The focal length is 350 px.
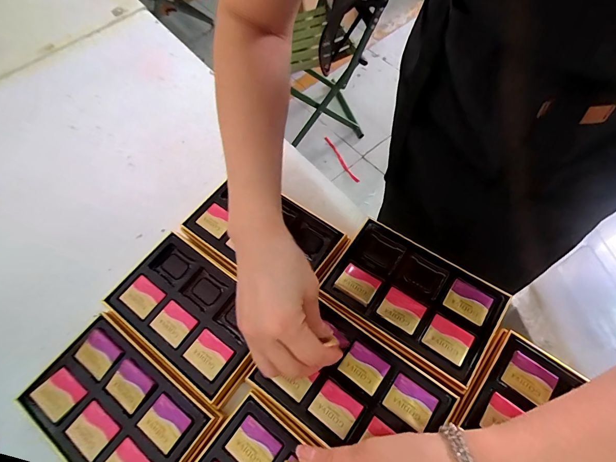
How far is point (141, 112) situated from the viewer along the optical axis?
534 mm

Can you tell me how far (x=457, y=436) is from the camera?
0.653 ft

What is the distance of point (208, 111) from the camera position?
20.08 inches

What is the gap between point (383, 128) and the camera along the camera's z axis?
1.413 metres

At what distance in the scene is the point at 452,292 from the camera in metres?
0.330

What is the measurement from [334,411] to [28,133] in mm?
593

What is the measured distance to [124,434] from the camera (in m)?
0.313

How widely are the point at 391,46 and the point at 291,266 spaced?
1.700 m

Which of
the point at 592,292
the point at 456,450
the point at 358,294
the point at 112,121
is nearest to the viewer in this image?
the point at 456,450

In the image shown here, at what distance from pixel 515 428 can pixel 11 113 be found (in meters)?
0.751

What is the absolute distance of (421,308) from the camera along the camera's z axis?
1.078 feet

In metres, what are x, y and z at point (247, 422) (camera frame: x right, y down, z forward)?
(-0.052, 0.166, 0.303)

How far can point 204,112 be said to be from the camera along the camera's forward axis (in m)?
0.513

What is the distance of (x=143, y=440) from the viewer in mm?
310

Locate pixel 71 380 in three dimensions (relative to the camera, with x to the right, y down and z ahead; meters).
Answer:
(-0.224, 0.142, 0.344)

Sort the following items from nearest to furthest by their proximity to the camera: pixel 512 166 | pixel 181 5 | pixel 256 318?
pixel 256 318, pixel 512 166, pixel 181 5

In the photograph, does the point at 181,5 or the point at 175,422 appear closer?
the point at 175,422

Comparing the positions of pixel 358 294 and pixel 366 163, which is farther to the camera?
pixel 366 163

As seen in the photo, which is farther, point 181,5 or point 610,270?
point 181,5

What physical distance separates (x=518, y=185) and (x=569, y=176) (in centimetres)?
5.4

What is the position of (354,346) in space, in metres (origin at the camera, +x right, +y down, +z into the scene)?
(0.044, 0.107, 0.318)

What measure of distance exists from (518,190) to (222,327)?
1.225ft

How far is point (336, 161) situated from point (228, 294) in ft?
3.650
